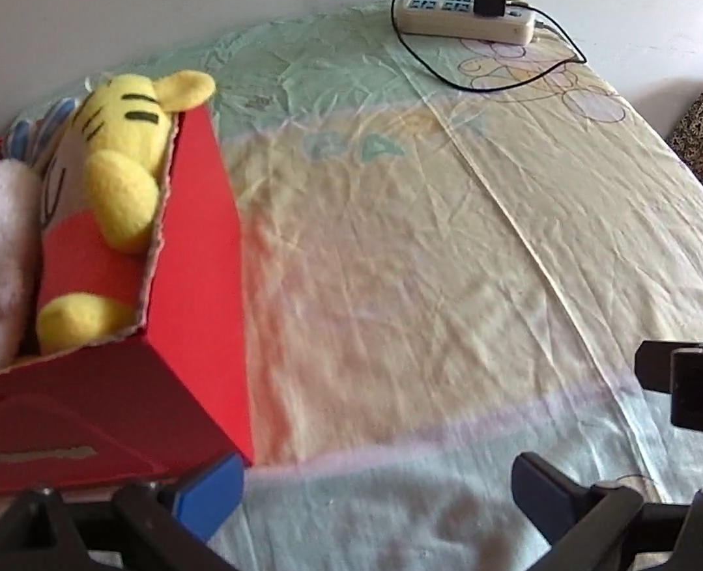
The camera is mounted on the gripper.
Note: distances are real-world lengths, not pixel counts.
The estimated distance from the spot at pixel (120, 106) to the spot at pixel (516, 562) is 28.5 cm.
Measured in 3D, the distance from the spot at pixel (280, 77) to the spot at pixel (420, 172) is 23.6 cm.
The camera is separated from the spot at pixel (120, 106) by 19.7 cm.
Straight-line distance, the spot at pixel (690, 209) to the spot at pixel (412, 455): 31.1 cm.
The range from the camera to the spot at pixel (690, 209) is 33.3 cm.
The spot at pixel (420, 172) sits 37.7 cm from the camera.
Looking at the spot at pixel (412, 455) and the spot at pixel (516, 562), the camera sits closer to the spot at pixel (516, 562).
